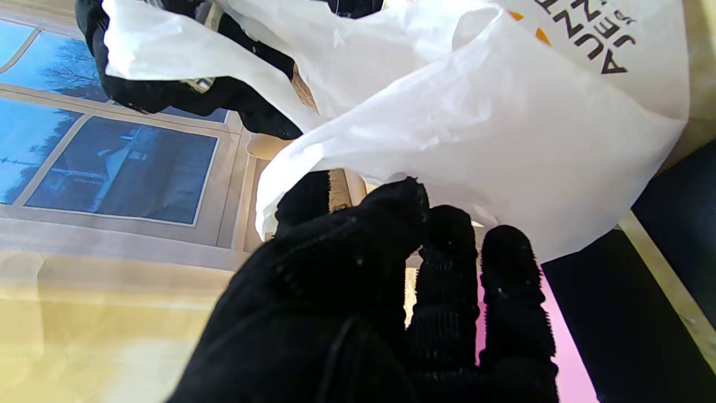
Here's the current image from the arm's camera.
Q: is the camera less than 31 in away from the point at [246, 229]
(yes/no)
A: Yes
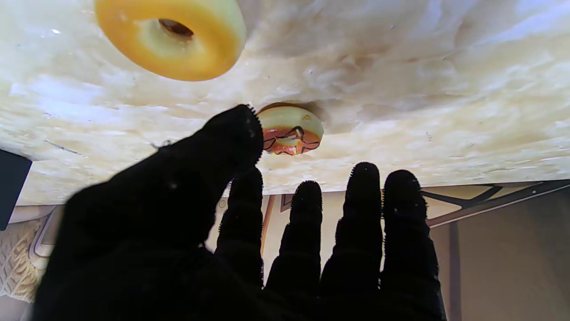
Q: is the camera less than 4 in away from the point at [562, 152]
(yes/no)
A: No
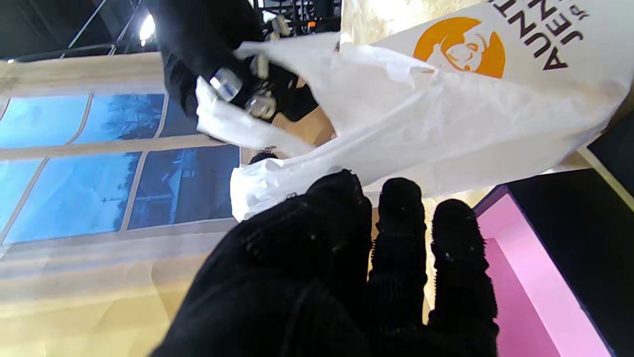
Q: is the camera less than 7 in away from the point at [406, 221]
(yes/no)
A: Yes
